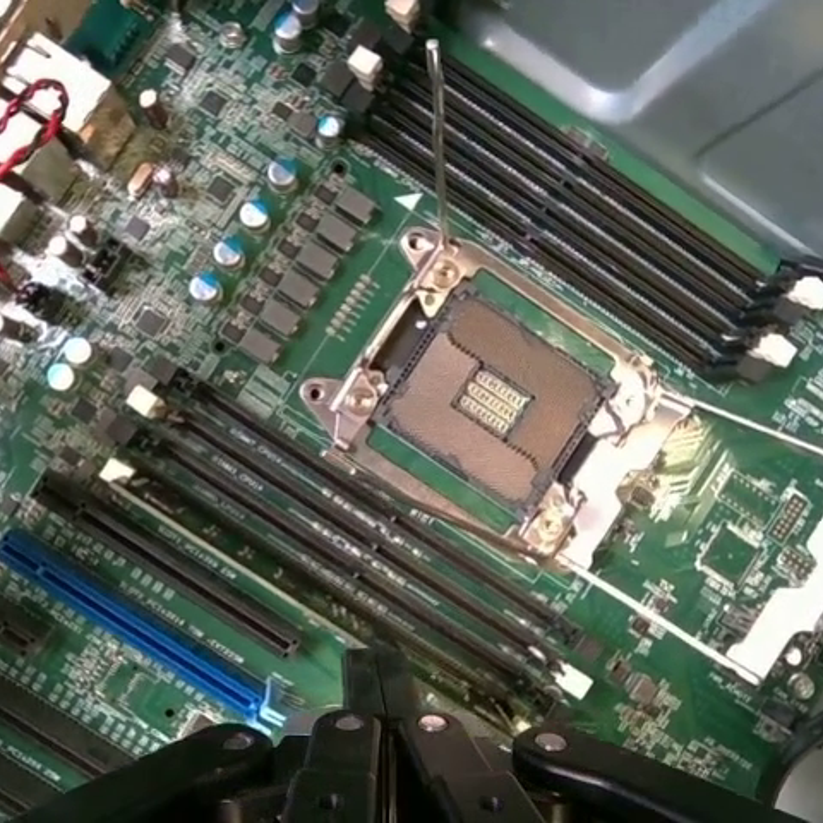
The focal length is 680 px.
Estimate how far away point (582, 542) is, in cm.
20.0
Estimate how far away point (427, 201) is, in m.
0.210
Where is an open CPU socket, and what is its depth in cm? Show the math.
Position in the image: (498, 395)
Edges: (378, 332), (620, 492)
Size in the image = sqrt((620 - 378)^2 + (492 - 332)^2) = 290 px
Actual size ≈ 8.7 cm
Distance = focal length * actual size / size in the image = 680 * 8.7 / 290 = 20.4 cm
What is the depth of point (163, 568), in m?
0.200
